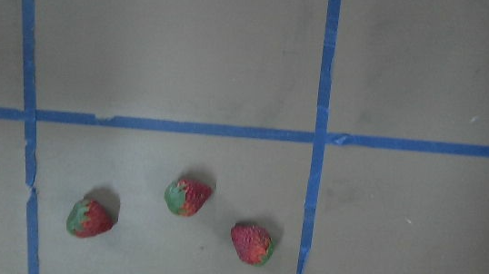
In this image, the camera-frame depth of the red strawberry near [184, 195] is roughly 13.3in.
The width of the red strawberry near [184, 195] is 1.2in.
